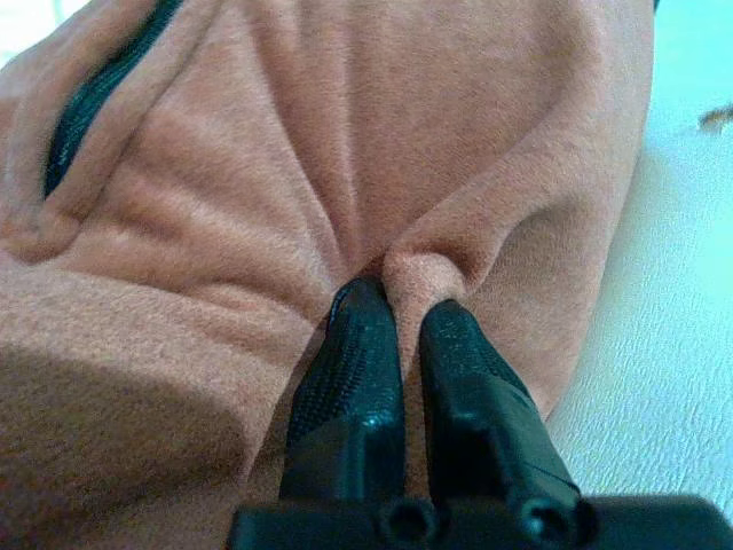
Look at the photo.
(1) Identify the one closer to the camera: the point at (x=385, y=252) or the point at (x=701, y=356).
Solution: the point at (x=385, y=252)
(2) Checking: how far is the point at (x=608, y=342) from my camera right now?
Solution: 17.2 centimeters
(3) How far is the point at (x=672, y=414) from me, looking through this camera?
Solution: 14.1 centimeters
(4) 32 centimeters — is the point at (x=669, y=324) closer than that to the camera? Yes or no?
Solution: yes
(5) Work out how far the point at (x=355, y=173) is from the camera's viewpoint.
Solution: 10.0 centimeters
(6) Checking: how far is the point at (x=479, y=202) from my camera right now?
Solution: 9.3 centimeters
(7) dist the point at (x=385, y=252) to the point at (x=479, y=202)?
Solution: 2.2 centimeters
